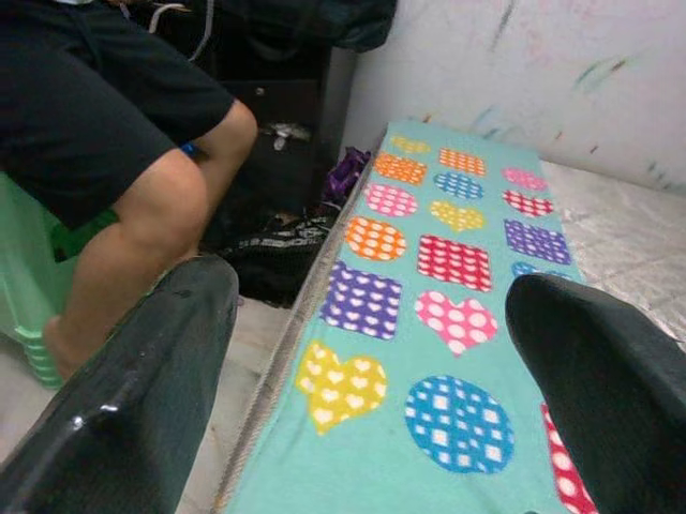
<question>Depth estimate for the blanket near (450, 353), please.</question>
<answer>57.9 cm</answer>
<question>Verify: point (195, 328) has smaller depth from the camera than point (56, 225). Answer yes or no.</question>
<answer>yes</answer>
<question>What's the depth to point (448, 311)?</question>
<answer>65.0 cm</answer>
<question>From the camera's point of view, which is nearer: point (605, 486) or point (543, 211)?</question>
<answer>point (605, 486)</answer>
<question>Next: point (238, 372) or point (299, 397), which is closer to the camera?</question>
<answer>point (299, 397)</answer>
